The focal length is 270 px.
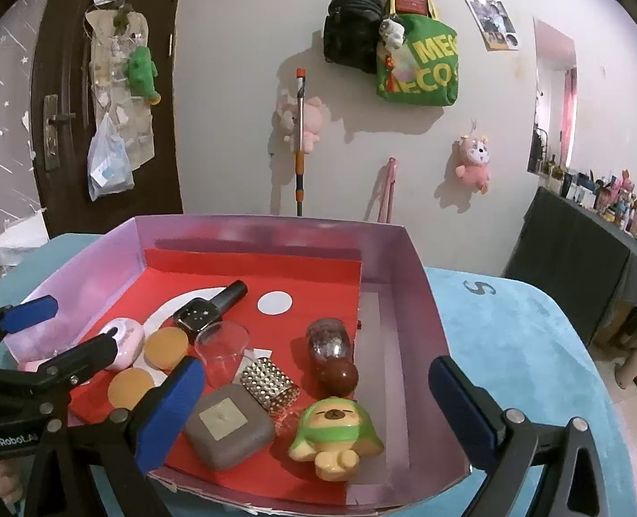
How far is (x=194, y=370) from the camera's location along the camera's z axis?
3.70 inches

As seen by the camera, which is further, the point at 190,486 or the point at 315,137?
the point at 315,137

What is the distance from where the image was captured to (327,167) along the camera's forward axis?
1.164 meters

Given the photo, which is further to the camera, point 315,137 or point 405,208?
point 405,208

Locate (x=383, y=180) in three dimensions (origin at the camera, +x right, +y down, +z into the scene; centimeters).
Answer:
(28.6, -35.0, 115.3)

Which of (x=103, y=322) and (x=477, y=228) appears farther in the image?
(x=477, y=228)

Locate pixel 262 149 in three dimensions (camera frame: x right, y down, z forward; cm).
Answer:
(-25.3, -50.6, 116.3)

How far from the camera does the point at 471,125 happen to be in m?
0.953

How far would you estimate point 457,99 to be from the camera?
2.990 ft

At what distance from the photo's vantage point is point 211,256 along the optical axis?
0.899ft

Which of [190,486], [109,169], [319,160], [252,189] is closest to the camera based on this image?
[190,486]

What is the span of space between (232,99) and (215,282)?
1133 mm

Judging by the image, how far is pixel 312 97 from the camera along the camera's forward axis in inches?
40.07

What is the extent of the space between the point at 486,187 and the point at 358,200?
0.591 metres

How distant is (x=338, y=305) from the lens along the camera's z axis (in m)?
0.242

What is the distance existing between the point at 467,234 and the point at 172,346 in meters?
1.340

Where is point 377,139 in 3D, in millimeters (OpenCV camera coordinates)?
(249, -511, 1071)

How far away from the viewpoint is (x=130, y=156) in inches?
33.87

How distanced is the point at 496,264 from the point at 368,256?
132.9cm

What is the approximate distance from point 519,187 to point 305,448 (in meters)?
1.415

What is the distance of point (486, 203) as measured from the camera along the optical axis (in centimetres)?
110.6

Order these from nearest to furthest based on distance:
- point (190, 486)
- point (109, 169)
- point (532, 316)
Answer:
1. point (190, 486)
2. point (532, 316)
3. point (109, 169)

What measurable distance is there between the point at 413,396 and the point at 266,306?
15.0 centimetres
